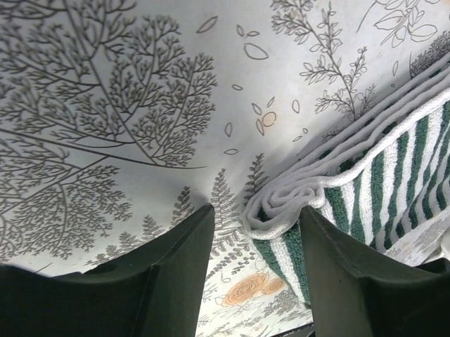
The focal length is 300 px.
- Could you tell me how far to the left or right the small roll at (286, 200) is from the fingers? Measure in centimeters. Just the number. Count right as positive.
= 1.6
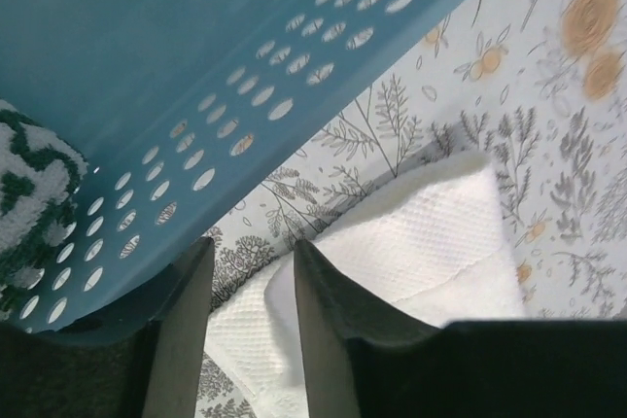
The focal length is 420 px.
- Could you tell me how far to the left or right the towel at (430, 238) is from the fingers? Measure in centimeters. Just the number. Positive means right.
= 9.5
